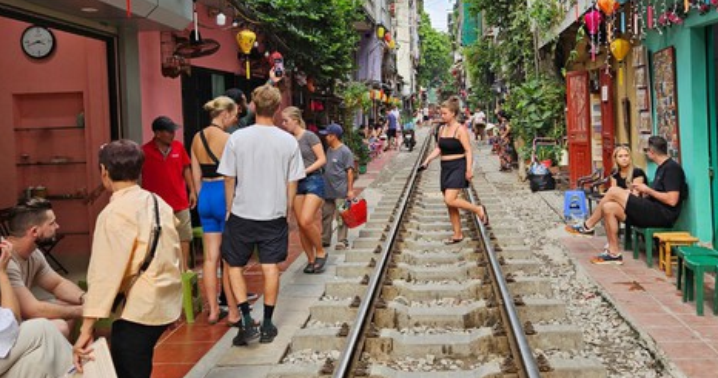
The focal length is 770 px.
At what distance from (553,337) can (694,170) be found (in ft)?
13.9

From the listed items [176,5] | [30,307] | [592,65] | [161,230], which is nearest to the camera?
[161,230]

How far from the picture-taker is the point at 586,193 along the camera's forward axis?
1218 cm

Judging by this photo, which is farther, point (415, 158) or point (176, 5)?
point (415, 158)

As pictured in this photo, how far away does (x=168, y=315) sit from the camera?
3784 millimetres

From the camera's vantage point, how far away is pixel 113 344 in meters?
3.75

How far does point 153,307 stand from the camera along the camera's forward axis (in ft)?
12.1

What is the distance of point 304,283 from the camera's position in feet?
27.2

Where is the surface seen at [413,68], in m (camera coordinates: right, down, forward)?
(5.11, -11.24, 71.68)

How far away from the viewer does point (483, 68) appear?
107ft

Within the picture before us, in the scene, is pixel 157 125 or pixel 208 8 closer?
pixel 157 125

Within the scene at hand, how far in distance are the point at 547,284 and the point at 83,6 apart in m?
5.34

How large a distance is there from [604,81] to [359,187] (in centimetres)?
658

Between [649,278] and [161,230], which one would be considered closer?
[161,230]

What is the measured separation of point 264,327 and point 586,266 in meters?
4.25

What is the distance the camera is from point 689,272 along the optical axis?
6875 mm

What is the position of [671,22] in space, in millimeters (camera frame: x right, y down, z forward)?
(3726, -1988, 9183)

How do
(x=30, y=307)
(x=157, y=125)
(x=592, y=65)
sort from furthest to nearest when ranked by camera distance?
(x=592, y=65) → (x=157, y=125) → (x=30, y=307)

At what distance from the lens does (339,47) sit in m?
17.1

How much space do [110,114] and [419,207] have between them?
252 inches

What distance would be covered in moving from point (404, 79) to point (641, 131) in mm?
51538

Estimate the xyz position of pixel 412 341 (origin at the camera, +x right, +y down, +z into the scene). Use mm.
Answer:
(397, 1139, 5738)

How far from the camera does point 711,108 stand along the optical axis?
9.08m
